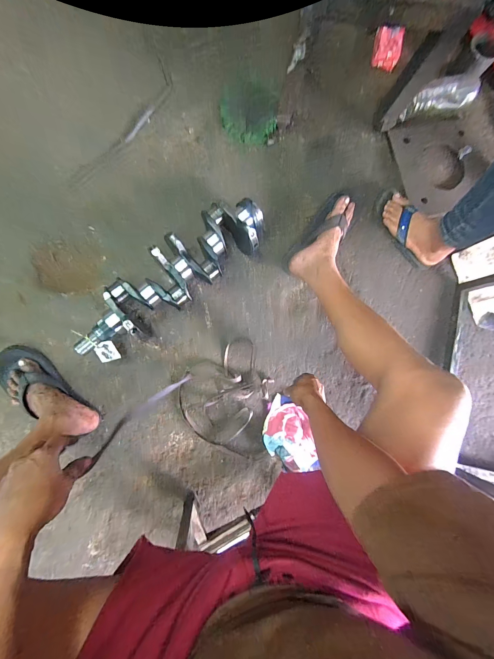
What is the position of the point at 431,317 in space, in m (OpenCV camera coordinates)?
(0.573, -0.036, 0.844)

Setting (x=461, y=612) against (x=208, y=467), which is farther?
(x=208, y=467)

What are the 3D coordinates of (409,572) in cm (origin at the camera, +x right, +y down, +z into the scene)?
(13.1, 19.7, 22.0)

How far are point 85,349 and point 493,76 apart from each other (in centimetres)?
148.7

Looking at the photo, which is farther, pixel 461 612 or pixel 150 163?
pixel 150 163

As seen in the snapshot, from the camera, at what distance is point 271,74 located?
79.5 centimetres

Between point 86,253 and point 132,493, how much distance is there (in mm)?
644

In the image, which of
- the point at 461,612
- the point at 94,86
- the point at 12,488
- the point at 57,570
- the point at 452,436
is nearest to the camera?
the point at 461,612

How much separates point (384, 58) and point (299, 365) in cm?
103.7

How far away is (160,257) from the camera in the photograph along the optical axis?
620 millimetres

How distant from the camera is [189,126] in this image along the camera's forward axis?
31.72 inches

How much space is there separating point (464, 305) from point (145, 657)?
1.046 meters

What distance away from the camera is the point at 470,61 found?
0.847 m

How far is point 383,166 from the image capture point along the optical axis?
850mm

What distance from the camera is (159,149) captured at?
30.96 inches

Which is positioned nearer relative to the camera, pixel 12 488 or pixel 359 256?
pixel 12 488

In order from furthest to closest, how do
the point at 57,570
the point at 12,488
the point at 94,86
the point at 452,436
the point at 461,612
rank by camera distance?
1. the point at 94,86
2. the point at 57,570
3. the point at 452,436
4. the point at 12,488
5. the point at 461,612

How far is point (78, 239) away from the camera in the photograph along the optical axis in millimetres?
740

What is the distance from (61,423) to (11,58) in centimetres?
102.7

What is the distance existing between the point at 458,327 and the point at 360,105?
2.533ft

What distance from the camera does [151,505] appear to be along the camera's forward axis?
0.691 metres

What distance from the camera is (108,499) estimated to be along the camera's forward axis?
2.250 feet

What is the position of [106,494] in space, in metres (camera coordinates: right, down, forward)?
(-0.354, 0.417, 0.685)
